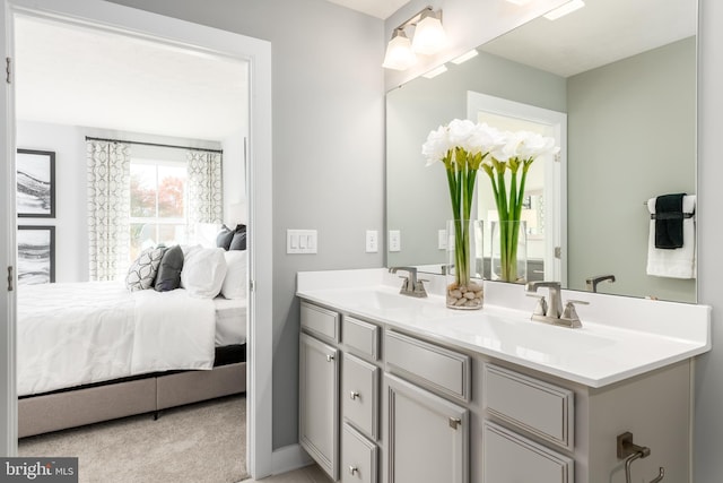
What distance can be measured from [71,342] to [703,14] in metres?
3.29

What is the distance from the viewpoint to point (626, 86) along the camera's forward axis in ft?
4.50

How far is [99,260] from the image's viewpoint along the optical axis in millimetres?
5031

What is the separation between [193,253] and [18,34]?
1.83 meters

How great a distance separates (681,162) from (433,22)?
126 cm

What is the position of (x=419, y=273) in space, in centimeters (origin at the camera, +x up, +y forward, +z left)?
(-17, 222, -31)

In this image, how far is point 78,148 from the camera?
5.00 m

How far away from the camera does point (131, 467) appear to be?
2.20 metres

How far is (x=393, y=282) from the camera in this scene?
7.75ft

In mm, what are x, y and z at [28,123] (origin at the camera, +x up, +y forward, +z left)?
(1327, 4762, 3757)

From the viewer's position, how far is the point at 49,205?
4832 mm

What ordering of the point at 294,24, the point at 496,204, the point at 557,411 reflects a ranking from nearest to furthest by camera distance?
the point at 557,411, the point at 496,204, the point at 294,24

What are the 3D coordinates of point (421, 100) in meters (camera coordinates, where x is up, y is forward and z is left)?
(0.74, 2.20, -0.32)

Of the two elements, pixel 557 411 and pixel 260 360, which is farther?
pixel 260 360

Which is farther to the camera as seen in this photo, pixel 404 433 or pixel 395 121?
pixel 395 121

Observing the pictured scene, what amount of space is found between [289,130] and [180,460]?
184cm

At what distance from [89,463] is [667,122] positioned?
9.76 feet

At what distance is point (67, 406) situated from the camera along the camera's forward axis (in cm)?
251

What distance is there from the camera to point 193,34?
187 centimetres

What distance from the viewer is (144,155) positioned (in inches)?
211

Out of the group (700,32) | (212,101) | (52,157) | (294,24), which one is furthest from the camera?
(52,157)

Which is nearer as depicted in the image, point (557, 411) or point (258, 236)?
point (557, 411)

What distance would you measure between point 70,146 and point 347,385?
495cm
